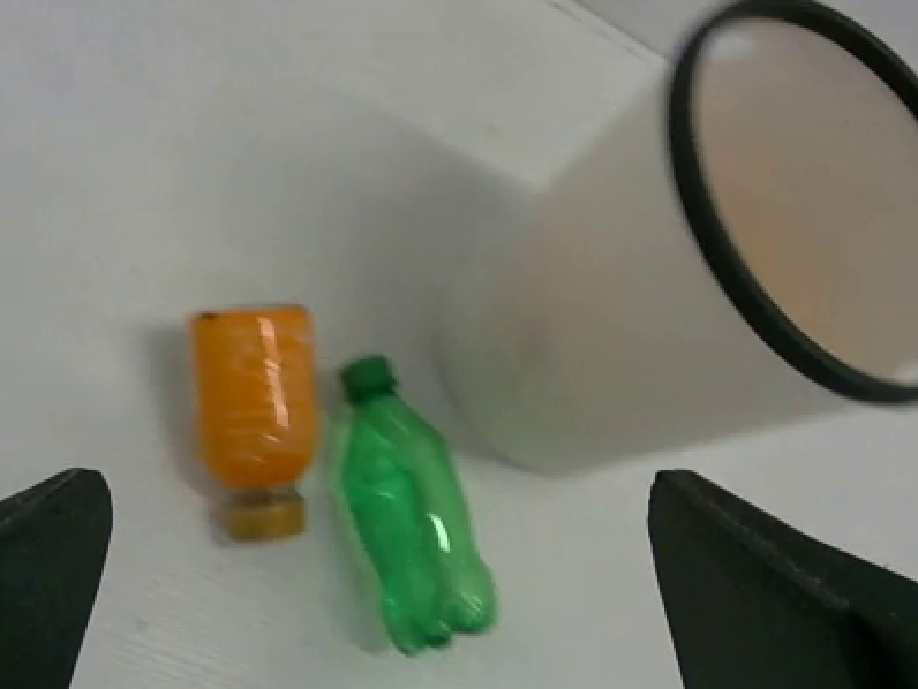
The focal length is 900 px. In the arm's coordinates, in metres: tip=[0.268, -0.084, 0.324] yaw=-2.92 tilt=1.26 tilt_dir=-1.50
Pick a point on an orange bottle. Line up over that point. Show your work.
Orange bottle: pixel (254, 353)
Going straight down, the gripper lands at: (104, 635)
Error right in the picture ≈ 0.048 m
Error up in the picture ≈ 0.128 m
Picture right, in the arm's axes = (cos(yaw), sin(yaw)) = (cos(-2.92), sin(-2.92)) = (-0.976, -0.220)
Picture up, in the arm's axes = (-sin(yaw), cos(yaw)) = (0.220, -0.976)
Move = error right × picture right + error up × picture up = 0.048 × (-0.976, -0.220) + 0.128 × (0.220, -0.976) = (-0.019, -0.135) m
Goal = tip + move = (0.268, -0.084) + (-0.019, -0.135) = (0.249, -0.219) m
Distance to move = √((-0.019)² + (-0.135)²) = 0.136 m
Lined up to begin with (within 0.02 m)? 0.136 ≥ 0.02, so no
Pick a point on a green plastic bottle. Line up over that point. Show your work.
Green plastic bottle: pixel (397, 487)
Going straight down, the gripper lands at: (104, 635)
Error right in the picture ≈ 0.136 m
Error up in the picture ≈ 0.078 m
Picture right, in the arm's axes = (cos(yaw), sin(yaw)) = (cos(-2.92), sin(-2.92)) = (-0.976, -0.220)
Picture up, in the arm's axes = (-sin(yaw), cos(yaw)) = (0.220, -0.976)
Move = error right × picture right + error up × picture up = 0.136 × (-0.976, -0.220) + 0.078 × (0.220, -0.976) = (-0.116, -0.106) m
Goal = tip + move = (0.268, -0.084) + (-0.116, -0.106) = (0.152, -0.190) m
Distance to move = √((-0.116)² + (-0.106)²) = 0.157 m
Lined up to begin with (within 0.02 m)? 0.157 ≥ 0.02, so no
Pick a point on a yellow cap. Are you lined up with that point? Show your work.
Yellow cap: pixel (254, 517)
Going straight down, the gripper lands at: (104, 635)
Error right in the picture ≈ 0.062 m
Error up in the picture ≈ 0.056 m
Picture right, in the arm's axes = (cos(yaw), sin(yaw)) = (cos(-2.92), sin(-2.92)) = (-0.976, -0.220)
Picture up, in the arm's axes = (-sin(yaw), cos(yaw)) = (0.220, -0.976)
Move = error right × picture right + error up × picture up = 0.062 × (-0.976, -0.220) + 0.056 × (0.220, -0.976) = (-0.048, -0.068) m
Goal = tip + move = (0.268, -0.084) + (-0.048, -0.068) = (0.220, -0.152) m
Distance to move = √((-0.048)² + (-0.068)²) = 0.083 m
Lined up (within 0.02 m)? 0.083 ≥ 0.02, so no
